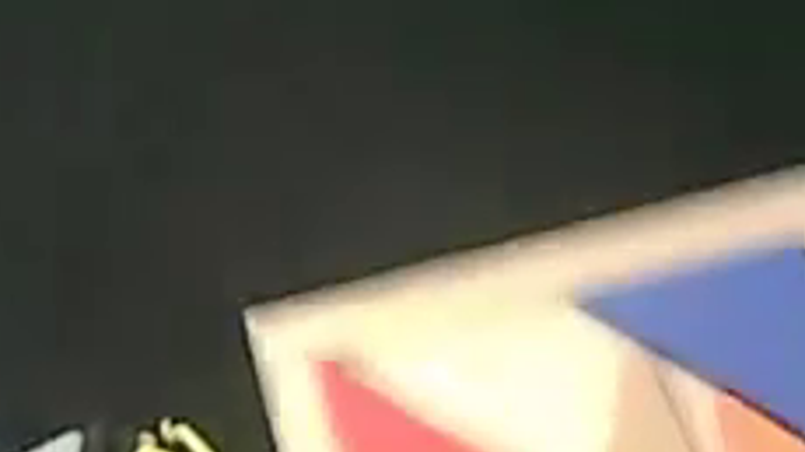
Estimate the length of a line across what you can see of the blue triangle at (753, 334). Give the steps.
True size ≈ 3.2 cm
Edges: (723, 388), (801, 251)
Size in the image = √((801 - 723)² + (388 - 251)²) = 158 px
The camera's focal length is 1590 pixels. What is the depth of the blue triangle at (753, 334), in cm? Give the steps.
Distance from the camera = focal length · true size / size in the image = 1590 · 3.2 / 158 = 32.2 cm
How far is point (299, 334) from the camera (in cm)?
32.1
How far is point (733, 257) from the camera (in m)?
0.322
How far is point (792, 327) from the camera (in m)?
0.320
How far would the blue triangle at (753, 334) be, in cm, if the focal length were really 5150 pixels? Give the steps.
Distance from the camera = focal length · true size / size in the image = 5150 · 3.2 / 158 = 104.3 cm
